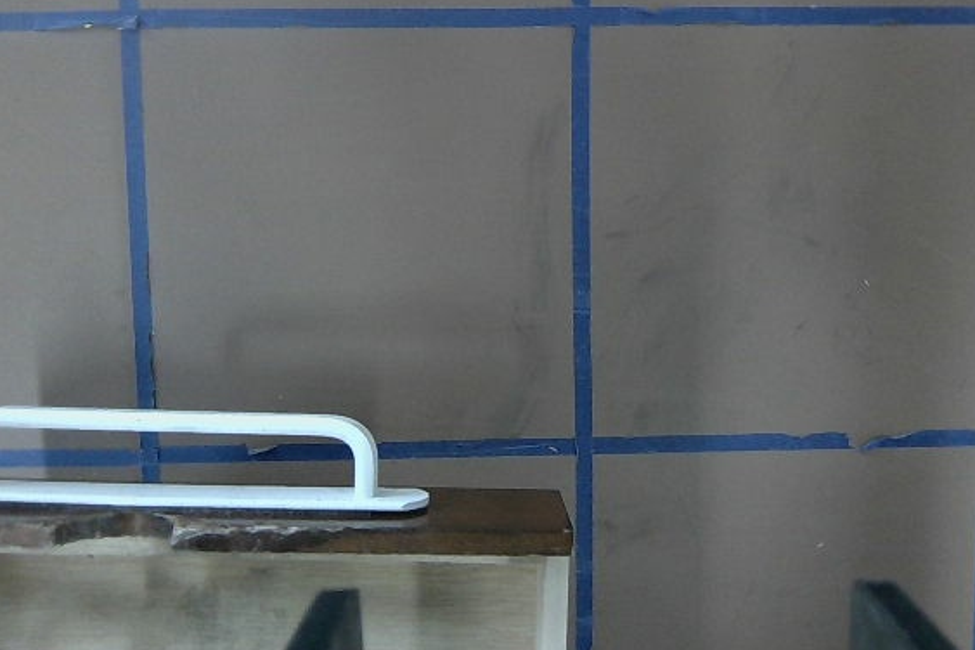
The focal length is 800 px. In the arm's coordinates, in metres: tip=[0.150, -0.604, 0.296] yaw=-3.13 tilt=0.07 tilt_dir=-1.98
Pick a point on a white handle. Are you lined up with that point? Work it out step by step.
White handle: pixel (175, 418)
Where the gripper would land: (549, 392)
Gap right in the image ≈ -0.150 m
Gap up in the image ≈ 0.014 m (measured in the arm's xy plane; from this camera angle, the point appears below the landing spot)
Image right, in the arm's axes = (cos(yaw), sin(yaw)) = (cos(-3.13), sin(-3.13)) = (-1.000, -0.012)
Image up, in the arm's axes = (-sin(yaw), cos(yaw)) = (0.012, -1.000)
Move = gap right × image right + gap up × image up = -0.150 × (-1.000, -0.012) + 0.014 × (0.012, -1.000) = (0.150, -0.012) m
Target = tip + move = (0.150, -0.604) + (0.150, -0.012) = (0.300, -0.616) m
Length of the move = √(0.150² + (-0.012)²) = 0.150 m
Lined up (within 0.02 m)? 0.150 ≥ 0.02, so no
